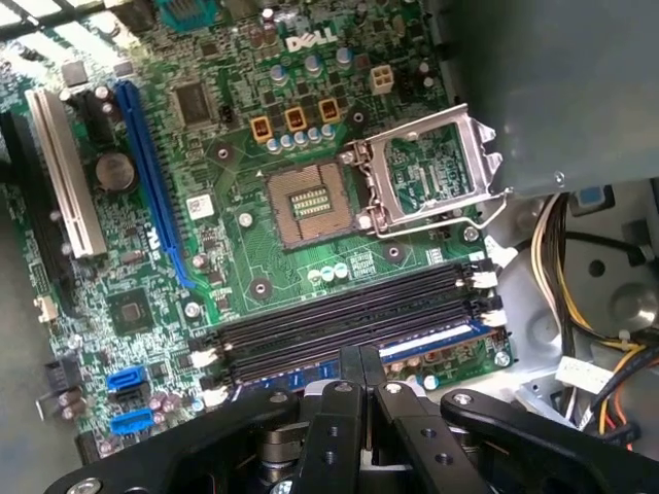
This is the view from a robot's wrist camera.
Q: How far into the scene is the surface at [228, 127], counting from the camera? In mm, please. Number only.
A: 215
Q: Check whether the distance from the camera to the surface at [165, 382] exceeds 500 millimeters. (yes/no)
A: No.
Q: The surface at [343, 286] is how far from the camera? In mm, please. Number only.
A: 222
